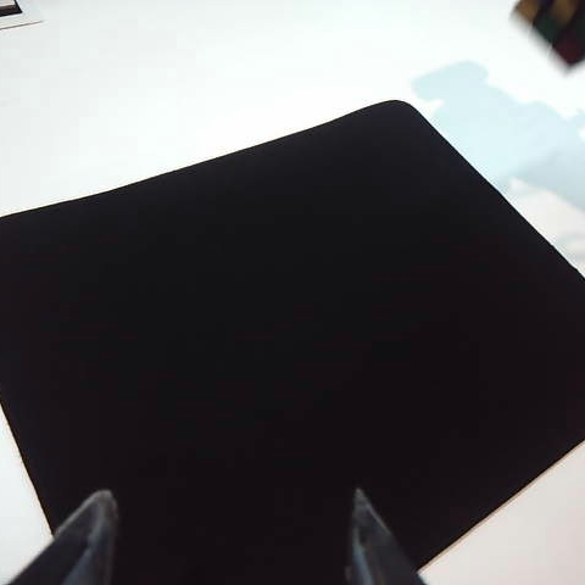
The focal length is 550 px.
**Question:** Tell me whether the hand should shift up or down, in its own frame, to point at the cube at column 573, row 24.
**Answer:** up

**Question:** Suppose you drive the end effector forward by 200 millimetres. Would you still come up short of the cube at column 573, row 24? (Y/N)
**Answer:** Y

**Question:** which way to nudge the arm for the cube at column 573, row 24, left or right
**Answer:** right

